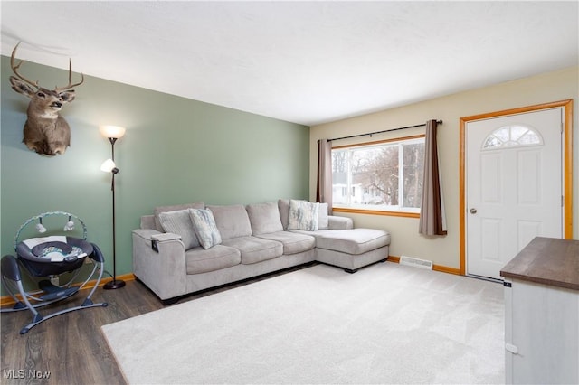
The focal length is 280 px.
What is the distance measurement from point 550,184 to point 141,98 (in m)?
5.10

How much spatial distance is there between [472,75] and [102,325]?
15.0ft

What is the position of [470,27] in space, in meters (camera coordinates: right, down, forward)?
(1.48, -1.35, 2.24)

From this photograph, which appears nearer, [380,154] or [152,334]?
[152,334]

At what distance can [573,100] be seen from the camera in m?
3.00

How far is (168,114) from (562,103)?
15.8ft

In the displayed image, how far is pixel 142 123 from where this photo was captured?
3.67 meters

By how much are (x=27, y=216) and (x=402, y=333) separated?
385 centimetres

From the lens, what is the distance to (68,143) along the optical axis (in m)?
3.07

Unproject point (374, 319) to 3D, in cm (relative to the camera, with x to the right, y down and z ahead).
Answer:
(76, 114, 248)

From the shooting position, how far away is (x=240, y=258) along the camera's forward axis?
3377mm

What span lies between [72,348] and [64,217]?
1700 millimetres

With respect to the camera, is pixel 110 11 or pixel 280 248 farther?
pixel 280 248

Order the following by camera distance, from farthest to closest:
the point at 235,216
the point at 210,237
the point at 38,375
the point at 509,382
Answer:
the point at 235,216
the point at 210,237
the point at 38,375
the point at 509,382

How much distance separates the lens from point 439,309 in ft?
8.79

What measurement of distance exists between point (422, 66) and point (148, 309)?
3.77 metres

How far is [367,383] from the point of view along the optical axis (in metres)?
1.66

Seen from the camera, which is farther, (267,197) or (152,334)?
(267,197)

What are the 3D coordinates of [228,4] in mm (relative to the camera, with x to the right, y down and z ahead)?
(-438, -1346, 1973)

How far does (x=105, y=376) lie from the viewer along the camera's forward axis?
5.67 feet

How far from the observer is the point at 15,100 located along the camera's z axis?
2826 mm

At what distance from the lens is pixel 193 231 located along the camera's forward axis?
3.43 meters

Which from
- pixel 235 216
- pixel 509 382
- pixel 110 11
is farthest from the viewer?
pixel 235 216
